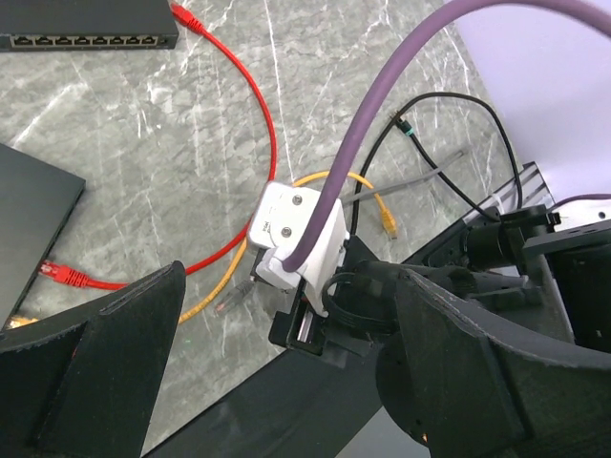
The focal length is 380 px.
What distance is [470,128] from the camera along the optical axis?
624 millimetres

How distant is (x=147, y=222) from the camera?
13.28 inches

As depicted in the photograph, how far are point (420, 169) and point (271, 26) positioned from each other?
0.909 ft

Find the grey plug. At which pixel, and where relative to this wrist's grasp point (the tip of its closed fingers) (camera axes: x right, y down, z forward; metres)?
(234, 298), offset (-0.062, 0.047, 0.213)

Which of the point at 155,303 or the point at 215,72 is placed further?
the point at 215,72

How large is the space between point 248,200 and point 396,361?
26.9 centimetres

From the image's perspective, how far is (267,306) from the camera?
37.8 centimetres

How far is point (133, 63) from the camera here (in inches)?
14.22

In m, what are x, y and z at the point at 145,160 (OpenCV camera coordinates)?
(-0.148, -0.066, 0.348)

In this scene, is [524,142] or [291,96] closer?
[291,96]

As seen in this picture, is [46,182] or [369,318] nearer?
[369,318]

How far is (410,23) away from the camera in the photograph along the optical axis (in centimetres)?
60.4

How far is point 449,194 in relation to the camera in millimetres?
560

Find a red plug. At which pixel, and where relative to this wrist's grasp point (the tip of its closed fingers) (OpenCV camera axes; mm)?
(185, 15), offset (-119, -245, 241)

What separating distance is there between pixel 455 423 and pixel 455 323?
0.024 metres

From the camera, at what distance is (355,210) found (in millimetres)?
457

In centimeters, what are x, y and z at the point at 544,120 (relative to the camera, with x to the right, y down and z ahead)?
(42.9, -19.8, 65.9)

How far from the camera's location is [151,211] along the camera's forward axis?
0.341 metres

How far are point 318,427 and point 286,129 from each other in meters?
0.325
